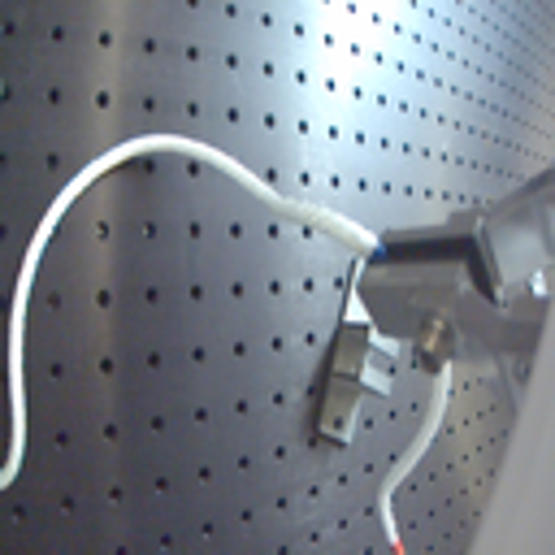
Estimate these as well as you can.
Q: Which sits in front relative to the camera, the point at (x=305, y=36) or the point at (x=201, y=440)?
A: Pretty sure it's the point at (x=201, y=440).
Q: How far does the camera sit from the point at (x=179, y=227)? [inches]
A: Depth: 9.1 in.
Q: At what distance from the camera does the point at (x=275, y=262) appear? [inches]
A: Looks like 10.4 in.
Q: Which is closest to the camera between the point at (x=80, y=487) and the small metal fixture located at (x=353, y=379)?
A: The point at (x=80, y=487) is closest.
Q: Camera distance of the point at (x=297, y=310)? [inches]
A: Somewhere near 10.7 in.
Q: Under 30 in from the camera, the point at (x=383, y=375)?
A: Yes
Q: Estimate, in the real 3D scene, the distance from the small metal fixture located at (x=353, y=379) to the point at (x=305, y=36). [inches]
A: It's about 6.6 in.
